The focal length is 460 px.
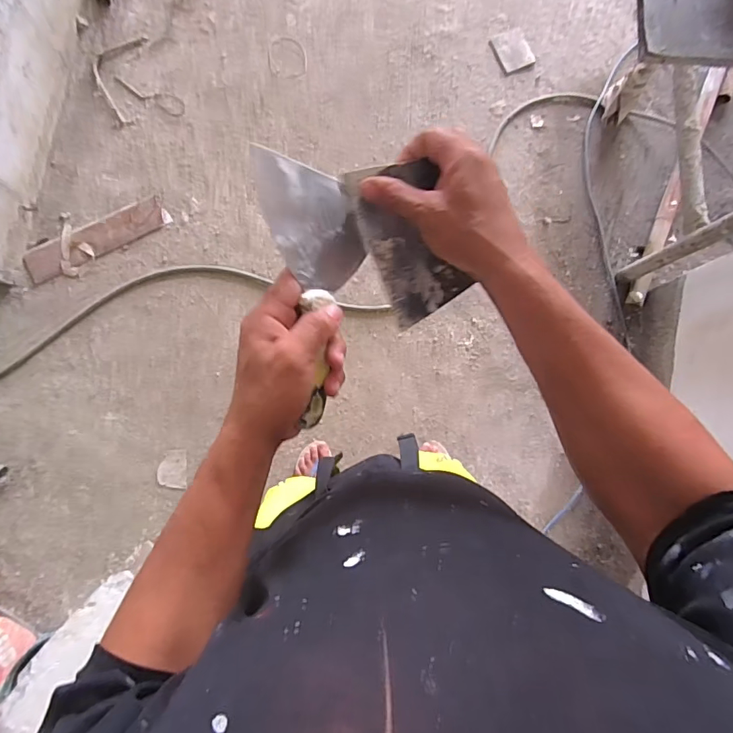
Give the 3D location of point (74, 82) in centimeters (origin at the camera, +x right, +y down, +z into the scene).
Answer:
(-96.1, -93.5, 150.7)

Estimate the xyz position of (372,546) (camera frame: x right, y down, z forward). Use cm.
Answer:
(0.4, 12.4, 31.6)

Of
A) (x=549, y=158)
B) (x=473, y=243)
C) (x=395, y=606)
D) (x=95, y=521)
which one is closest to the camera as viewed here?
(x=395, y=606)

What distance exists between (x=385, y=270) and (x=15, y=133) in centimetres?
151.3

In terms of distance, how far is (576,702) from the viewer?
0.585 feet

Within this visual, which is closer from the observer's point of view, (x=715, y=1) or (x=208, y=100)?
(x=715, y=1)

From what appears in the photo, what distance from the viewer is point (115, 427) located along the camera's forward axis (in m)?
1.415

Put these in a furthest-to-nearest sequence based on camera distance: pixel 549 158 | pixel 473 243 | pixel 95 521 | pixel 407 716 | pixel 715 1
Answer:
pixel 549 158, pixel 95 521, pixel 715 1, pixel 473 243, pixel 407 716

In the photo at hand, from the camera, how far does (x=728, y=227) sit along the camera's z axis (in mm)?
1044

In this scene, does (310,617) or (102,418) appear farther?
(102,418)

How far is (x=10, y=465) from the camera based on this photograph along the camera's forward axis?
4.497 feet

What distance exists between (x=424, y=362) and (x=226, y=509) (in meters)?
1.160

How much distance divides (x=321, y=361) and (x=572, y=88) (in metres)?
1.670

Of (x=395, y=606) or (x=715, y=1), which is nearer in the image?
(x=395, y=606)

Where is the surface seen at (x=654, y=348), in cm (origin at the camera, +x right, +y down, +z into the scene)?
(86.9, -5.5, 138.5)

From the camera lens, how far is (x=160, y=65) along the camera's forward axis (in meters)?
1.544

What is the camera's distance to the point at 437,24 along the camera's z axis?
5.151 ft

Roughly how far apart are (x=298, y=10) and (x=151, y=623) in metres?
1.881

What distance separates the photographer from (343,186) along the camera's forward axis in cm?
38.0

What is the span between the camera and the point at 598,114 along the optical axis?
152.1 centimetres

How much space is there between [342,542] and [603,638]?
17.8 cm

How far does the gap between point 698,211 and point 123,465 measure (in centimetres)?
174.3

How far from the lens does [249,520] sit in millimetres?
365
